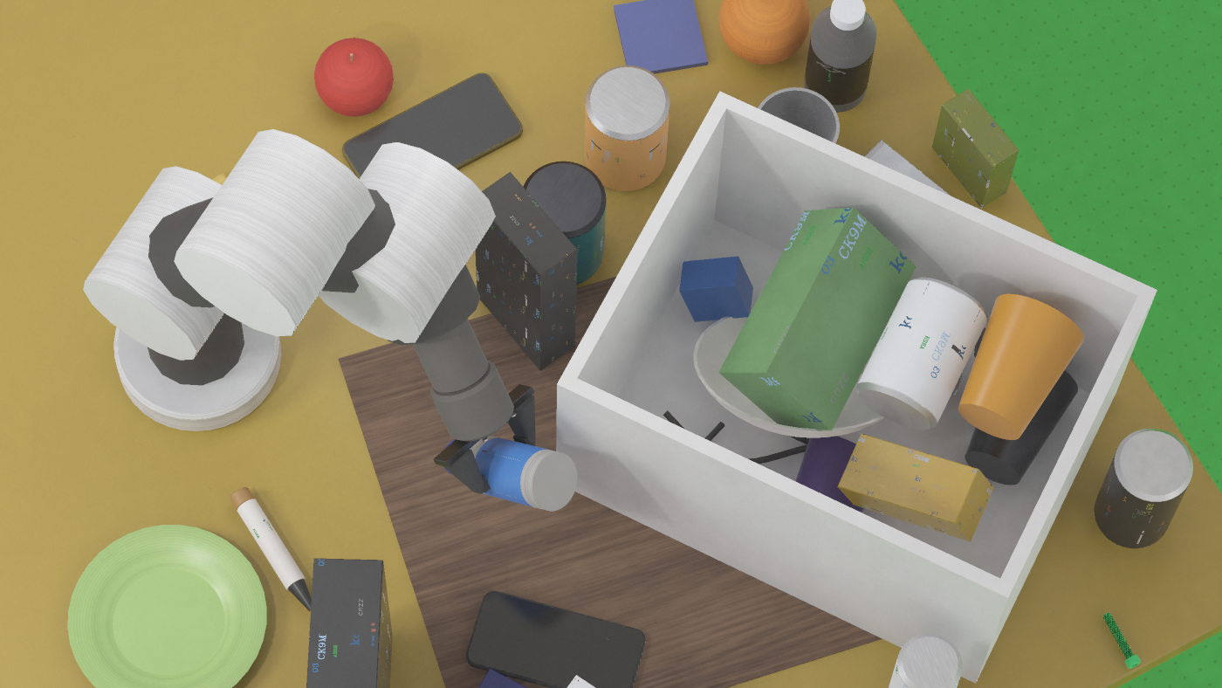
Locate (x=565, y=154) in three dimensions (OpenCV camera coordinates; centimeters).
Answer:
(-4.1, -17.2, 310.6)

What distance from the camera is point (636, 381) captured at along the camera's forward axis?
9.886 ft

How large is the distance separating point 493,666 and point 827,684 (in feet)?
0.928

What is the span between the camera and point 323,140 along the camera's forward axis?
310.7 centimetres

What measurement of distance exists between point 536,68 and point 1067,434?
1.932ft

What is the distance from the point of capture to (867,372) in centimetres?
286.1

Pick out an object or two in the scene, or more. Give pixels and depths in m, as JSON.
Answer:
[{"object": "phone", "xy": [552, 644], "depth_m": 2.910}, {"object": "plate", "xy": [168, 612], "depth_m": 2.921}]

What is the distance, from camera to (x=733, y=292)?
9.763 feet

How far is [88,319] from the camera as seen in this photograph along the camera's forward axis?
9.948 feet

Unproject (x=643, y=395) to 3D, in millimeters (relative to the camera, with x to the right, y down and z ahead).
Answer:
(29, 45, 3008)

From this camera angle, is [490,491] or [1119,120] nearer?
[490,491]

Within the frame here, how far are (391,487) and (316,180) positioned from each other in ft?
1.411

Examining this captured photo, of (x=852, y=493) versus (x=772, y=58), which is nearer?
(x=852, y=493)

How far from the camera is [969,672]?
2897 mm

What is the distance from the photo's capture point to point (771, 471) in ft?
9.018

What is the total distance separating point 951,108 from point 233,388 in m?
0.677

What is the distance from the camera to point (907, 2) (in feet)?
13.629

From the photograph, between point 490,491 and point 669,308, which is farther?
point 669,308
